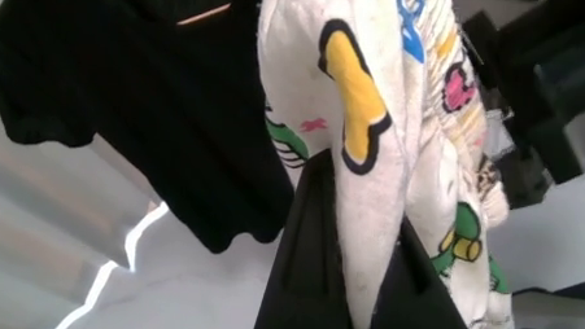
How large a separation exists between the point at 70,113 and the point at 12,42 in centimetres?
12.0

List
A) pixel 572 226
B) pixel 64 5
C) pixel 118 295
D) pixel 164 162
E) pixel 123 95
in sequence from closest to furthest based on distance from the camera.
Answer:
pixel 64 5 → pixel 123 95 → pixel 164 162 → pixel 572 226 → pixel 118 295

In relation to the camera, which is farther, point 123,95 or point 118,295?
point 118,295

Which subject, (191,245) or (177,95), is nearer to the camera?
(177,95)

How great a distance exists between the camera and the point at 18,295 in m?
1.22

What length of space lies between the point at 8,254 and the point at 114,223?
0.32m

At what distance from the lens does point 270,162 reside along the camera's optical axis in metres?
0.72

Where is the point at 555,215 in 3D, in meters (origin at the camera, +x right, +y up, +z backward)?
(0.711, -0.138, -1.111)

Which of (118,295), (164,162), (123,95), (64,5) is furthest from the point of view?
(118,295)

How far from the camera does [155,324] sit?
130.2 centimetres

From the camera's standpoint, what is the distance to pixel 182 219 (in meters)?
0.82

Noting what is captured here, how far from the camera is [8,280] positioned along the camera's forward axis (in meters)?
1.17

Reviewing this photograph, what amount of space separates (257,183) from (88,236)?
0.84 meters

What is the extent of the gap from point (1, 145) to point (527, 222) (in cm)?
138.3

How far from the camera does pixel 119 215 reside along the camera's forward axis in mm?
1430

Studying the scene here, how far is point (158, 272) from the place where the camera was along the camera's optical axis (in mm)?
1402

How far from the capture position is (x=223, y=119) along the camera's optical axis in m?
0.64

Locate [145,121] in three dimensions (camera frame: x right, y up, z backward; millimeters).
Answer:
(-217, 64, -631)

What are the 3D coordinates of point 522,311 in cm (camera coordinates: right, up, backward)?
(45.3, -29.0, -80.8)

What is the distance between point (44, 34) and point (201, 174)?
315mm

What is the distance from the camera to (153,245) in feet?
4.83

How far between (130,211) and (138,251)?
0.14 metres
